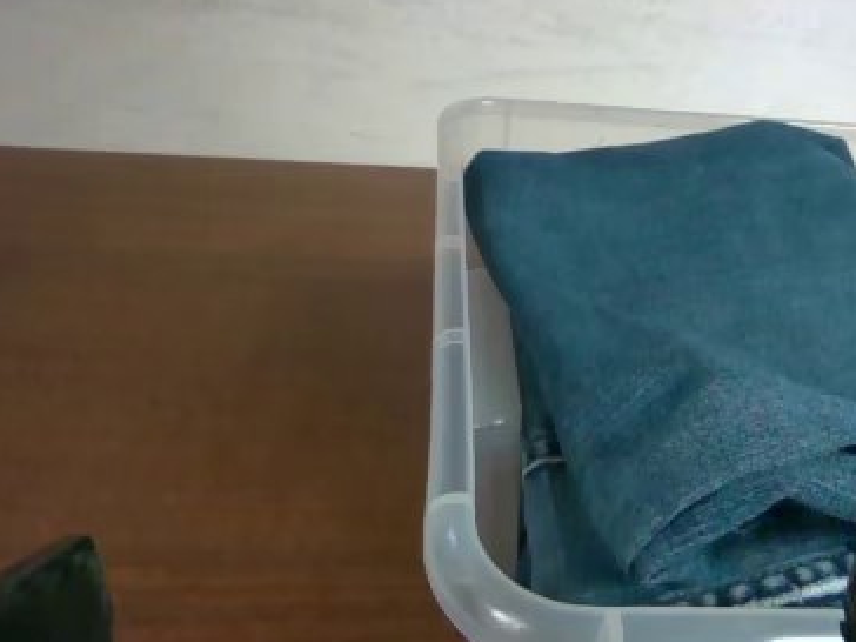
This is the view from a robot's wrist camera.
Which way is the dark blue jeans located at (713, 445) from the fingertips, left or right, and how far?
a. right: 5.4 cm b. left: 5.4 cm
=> a
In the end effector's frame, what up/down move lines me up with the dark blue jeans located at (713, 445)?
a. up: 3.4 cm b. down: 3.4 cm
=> b
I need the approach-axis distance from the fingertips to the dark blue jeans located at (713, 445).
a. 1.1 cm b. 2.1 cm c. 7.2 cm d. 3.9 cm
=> c
